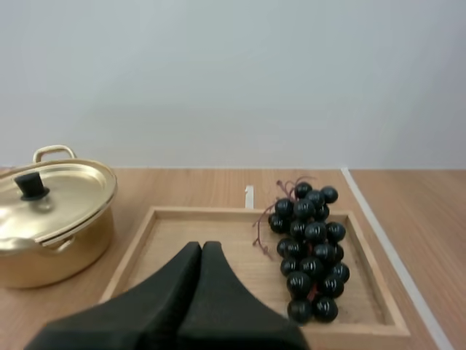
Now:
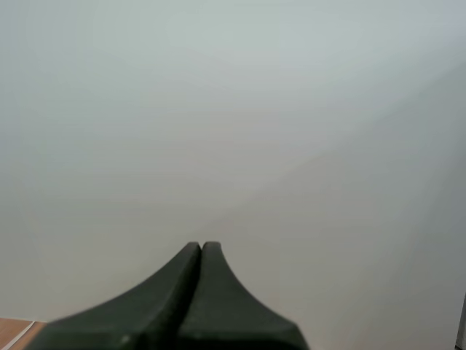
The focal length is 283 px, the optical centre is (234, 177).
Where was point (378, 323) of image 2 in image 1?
[418, 126]
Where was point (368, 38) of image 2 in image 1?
out of view
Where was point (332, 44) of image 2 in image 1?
out of view
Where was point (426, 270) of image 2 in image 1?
out of view
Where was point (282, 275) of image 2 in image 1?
[298, 73]
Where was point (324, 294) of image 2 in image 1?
[353, 95]
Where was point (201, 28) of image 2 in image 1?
out of view
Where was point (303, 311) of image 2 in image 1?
[324, 120]
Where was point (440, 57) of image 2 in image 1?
out of view
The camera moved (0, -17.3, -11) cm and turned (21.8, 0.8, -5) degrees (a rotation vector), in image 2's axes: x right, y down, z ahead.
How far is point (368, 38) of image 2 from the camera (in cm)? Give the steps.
Match in image 1: out of view, so can't triangulate
Depth by eye ≈ 46.1 cm
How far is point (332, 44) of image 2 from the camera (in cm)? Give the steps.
Match in image 1: out of view, so can't triangulate
Depth by eye ≈ 46.2 cm
